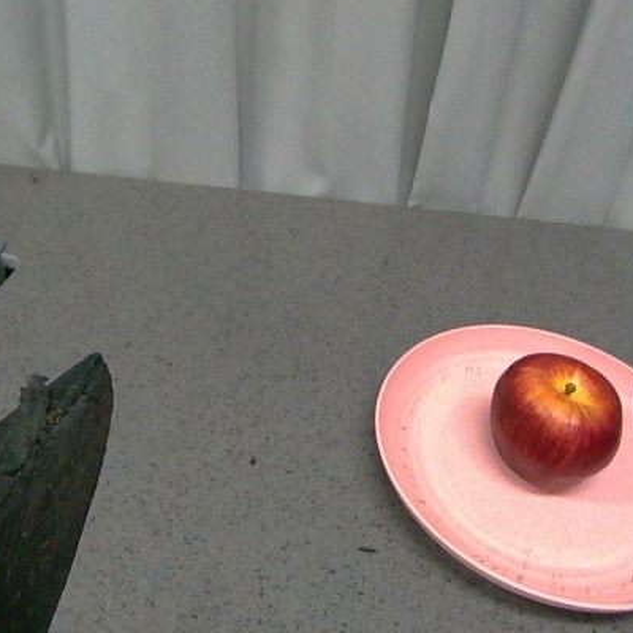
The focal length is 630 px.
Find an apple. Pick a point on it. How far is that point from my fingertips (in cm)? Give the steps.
Where the fingertips would meet: at (374, 377), depth ≈ 10.2 cm
Apple: at (556, 410), depth ≈ 38.1 cm
Ahead = object depth − fingertip depth = 38.1 − 10.2 = 27.9 cm
Right of the fingertips ≈ 13.8 cm
Down from the fingertips ≈ 7.1 cm
Straight-line distance = √(ahead² + right² + down²) = √(27.9² + 13.8² + 7.1²) = 31.9 cm
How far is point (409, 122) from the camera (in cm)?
70.4
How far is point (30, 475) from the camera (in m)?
0.074
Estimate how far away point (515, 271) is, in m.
0.642
